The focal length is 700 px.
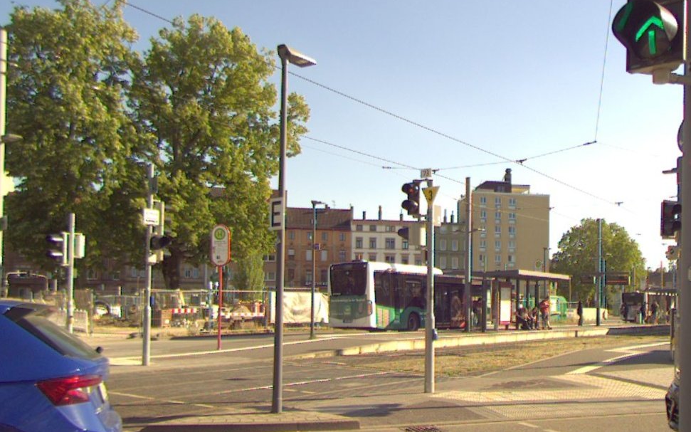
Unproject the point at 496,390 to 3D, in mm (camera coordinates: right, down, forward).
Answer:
(2465, 2736, 11099)

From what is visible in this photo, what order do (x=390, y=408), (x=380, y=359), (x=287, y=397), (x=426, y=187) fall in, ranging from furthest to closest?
(x=380, y=359) → (x=426, y=187) → (x=287, y=397) → (x=390, y=408)

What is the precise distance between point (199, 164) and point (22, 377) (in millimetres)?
43618

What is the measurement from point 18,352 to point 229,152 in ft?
142

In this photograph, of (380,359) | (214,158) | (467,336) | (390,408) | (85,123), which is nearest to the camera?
(390,408)

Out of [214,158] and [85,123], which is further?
[214,158]

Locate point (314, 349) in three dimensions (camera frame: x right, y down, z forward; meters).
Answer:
(-0.88, 3.69, 19.97)

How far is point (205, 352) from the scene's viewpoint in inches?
733

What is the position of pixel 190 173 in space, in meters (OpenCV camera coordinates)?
(-10.72, -2.77, 50.78)

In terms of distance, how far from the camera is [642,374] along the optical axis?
43.1 ft

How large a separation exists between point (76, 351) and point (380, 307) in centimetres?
2718

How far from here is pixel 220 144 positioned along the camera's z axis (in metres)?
47.0

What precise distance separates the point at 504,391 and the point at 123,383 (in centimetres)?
815

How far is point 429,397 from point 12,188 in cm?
4719

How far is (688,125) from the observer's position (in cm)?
318

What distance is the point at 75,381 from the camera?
4075mm

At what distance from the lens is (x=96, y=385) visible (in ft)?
13.4

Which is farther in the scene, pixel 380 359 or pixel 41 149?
pixel 41 149

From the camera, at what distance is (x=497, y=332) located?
28.8m

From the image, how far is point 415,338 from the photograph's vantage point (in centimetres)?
2393

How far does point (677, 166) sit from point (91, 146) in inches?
1722

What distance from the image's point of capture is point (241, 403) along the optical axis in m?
9.30
